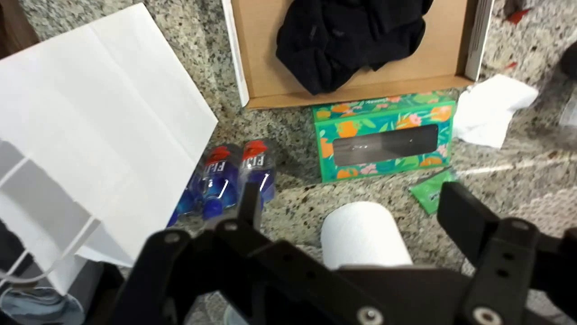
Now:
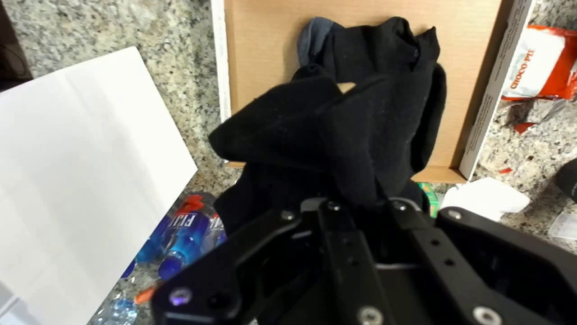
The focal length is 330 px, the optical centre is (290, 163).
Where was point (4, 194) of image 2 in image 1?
[67, 126]
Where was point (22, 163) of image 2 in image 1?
[75, 99]
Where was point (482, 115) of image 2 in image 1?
[480, 13]
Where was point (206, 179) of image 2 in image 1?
[227, 130]
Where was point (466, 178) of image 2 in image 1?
[473, 81]
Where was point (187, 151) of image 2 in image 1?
[206, 104]
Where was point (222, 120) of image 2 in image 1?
[236, 62]
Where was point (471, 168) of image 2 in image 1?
[476, 70]
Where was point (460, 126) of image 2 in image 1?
[463, 28]
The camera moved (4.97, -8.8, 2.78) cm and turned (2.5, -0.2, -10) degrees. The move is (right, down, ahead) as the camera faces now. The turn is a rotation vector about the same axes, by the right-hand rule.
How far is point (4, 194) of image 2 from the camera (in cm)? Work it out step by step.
In image 1: (67, 126)
Lens distortion: small
Without the rotation = (67, 126) rotated by (-2.5, 0.2, 10) degrees = (79, 103)
Disparity in y = 103 - 194 = -91 px
Pixels from centre = 103 - 163 = -60 px
Depth = (focal length * move down - pixels from centre * move ahead) / disparity = (330 * (-8.8) - (-60) * 2.78) / (-91) = (-2904 - (-166.8)) / (-91) = -2737.2 / (-91) = 30.1 cm
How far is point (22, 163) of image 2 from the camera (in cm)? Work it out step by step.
In image 1: (75, 99)
Lens distortion: small
Without the rotation = (75, 99) rotated by (-2.5, 0.2, 10) degrees = (92, 78)
Disparity in y = 78 - 163 = -85 px
Pixels from centre = 78 - 163 = -85 px
Depth = (focal length * move down - pixels from centre * move ahead) / disparity = (330 * (-8.8) - (-85) * 2.78) / (-85) = (-2904 - (-236.3)) / (-85) = -2667.7 / (-85) = 31.4 cm
